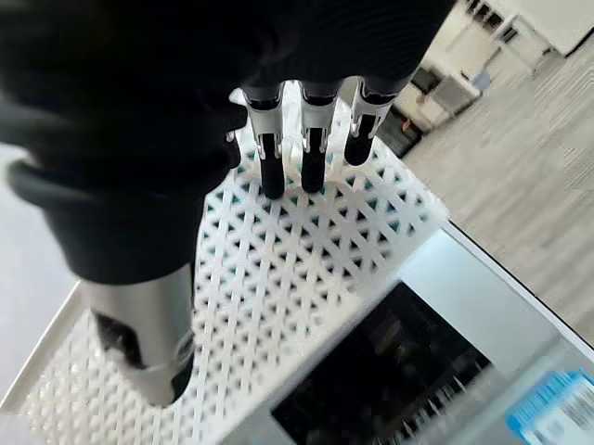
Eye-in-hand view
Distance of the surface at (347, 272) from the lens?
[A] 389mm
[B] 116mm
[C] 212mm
[C]
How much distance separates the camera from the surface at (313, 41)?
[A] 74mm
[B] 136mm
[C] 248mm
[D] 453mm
[A]
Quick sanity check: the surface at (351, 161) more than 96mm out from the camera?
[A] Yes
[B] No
[A]
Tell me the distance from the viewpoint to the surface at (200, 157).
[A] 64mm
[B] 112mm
[A]
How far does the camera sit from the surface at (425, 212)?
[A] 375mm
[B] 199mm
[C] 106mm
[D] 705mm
[B]
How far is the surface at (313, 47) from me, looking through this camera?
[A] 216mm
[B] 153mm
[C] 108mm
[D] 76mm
[D]
